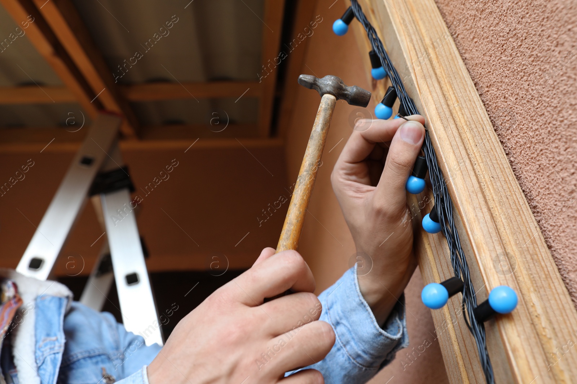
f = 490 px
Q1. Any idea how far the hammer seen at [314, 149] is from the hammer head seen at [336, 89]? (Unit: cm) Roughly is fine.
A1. 8

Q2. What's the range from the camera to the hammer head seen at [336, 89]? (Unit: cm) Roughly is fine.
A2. 59

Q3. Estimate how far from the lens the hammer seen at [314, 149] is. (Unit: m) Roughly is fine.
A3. 0.56

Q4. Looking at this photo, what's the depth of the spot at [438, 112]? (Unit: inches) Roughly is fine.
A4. 20

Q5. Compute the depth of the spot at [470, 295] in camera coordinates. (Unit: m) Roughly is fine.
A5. 0.44

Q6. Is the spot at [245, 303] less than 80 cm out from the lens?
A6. yes

